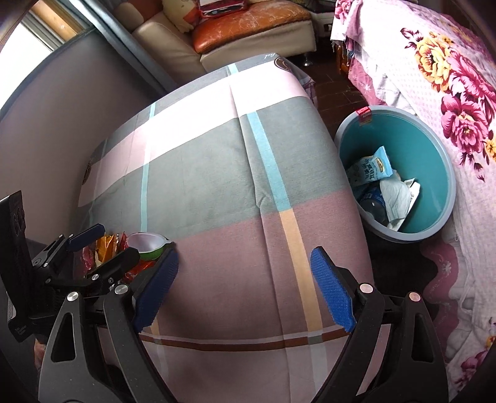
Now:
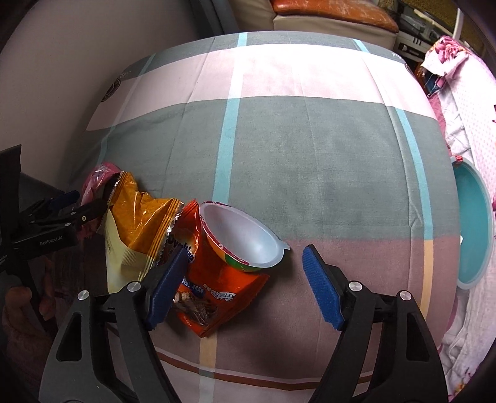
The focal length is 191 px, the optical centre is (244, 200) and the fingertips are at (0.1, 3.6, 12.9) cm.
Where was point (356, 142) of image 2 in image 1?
[209, 161]
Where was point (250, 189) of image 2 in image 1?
[155, 218]
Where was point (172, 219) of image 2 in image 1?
[115, 244]
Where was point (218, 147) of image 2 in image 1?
[140, 199]
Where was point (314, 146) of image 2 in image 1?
[183, 178]
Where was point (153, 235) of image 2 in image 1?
[111, 253]
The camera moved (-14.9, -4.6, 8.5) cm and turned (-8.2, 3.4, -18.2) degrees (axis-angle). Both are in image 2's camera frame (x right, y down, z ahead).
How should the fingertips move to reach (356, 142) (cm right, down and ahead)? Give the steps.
Match in image 1: (209, 161)
Lens distortion: too large to triangulate
Depth by eye ~ 15.9 cm
Right of the camera ~ 11.0 cm
Down from the camera ~ -5.7 cm
Offset = (right, down, depth) - fingertips = (11.0, -5.7, 15.9) - (0.1, 3.6, 12.9) = (10.9, -9.3, 3.0) cm
Between the fingers? no
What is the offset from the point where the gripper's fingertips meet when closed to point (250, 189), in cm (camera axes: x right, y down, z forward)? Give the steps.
Match in image 1: (155, 218)
Lens distortion: too large to triangulate
Depth by eye ~ 16.7 cm
Right of the camera = (x - centre x) * depth / focal length = (250 - 244) * 16.7 / 191 = 0.5 cm
Down from the camera = (y - centre y) * depth / focal length = (189 - 200) * 16.7 / 191 = -1.0 cm
Offset = (right, down, depth) - fingertips = (0.5, -1.0, 16.7) - (0.1, 3.6, 12.9) = (0.4, -4.6, 3.8) cm
Between the fingers? no
